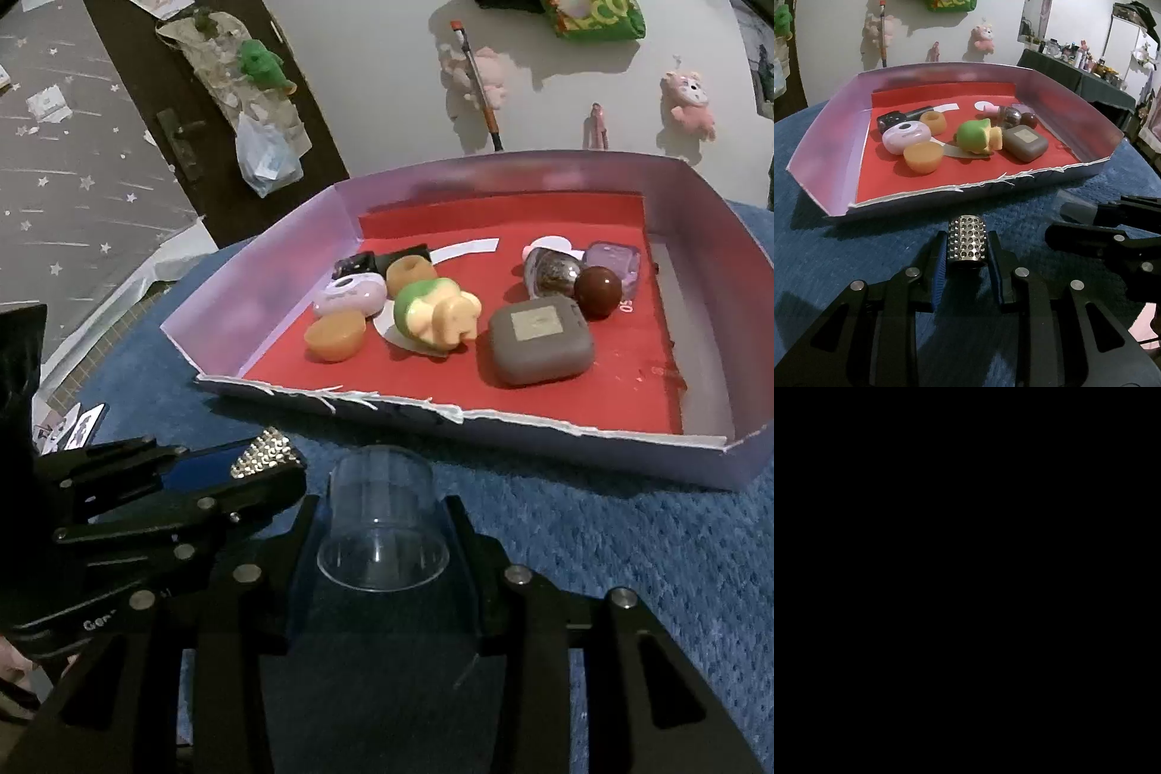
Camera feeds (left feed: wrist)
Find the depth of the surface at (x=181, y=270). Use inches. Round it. 30in
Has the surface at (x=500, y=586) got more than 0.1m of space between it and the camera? no
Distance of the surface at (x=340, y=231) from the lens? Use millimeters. 334mm
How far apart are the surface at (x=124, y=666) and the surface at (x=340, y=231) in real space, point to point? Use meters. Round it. 0.36m
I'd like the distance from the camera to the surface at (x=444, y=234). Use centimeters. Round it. 29cm
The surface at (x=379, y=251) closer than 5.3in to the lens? no
